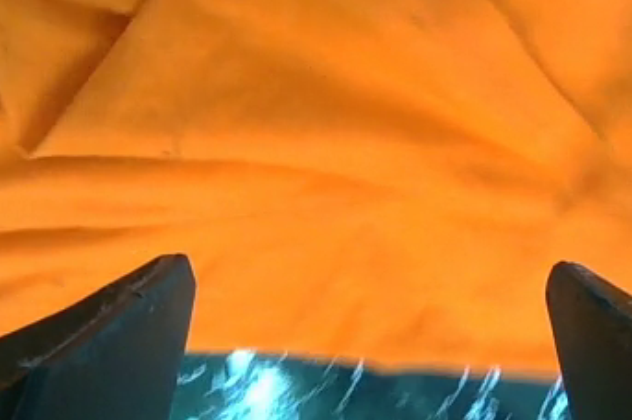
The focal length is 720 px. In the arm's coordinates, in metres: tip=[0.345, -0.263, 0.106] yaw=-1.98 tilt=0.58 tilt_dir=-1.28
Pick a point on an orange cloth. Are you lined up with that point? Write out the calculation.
Orange cloth: at (304, 17)
Spot straight below the gripper: (248, 133)
Error right in the image ≈ 0.019 m
Error up in the image ≈ 0.032 m
Image right, in the arm's axes = (cos(yaw), sin(yaw)) = (cos(-1.98), sin(-1.98)) = (-0.398, -0.917)
Image up, in the arm's axes = (-sin(yaw), cos(yaw)) = (0.917, -0.398)
Move = error right · image right + error up · image up = 0.019 · (-0.398, -0.917) + 0.032 · (0.917, -0.398) = (0.022, -0.030) m
Target = tip + move = (0.345, -0.263) + (0.022, -0.030) = (0.367, -0.293) m
Distance to move = √(0.022² + (-0.030)²) = 0.037 m
Lined up (within 0.02 m)? 0.037 ≥ 0.02, so no
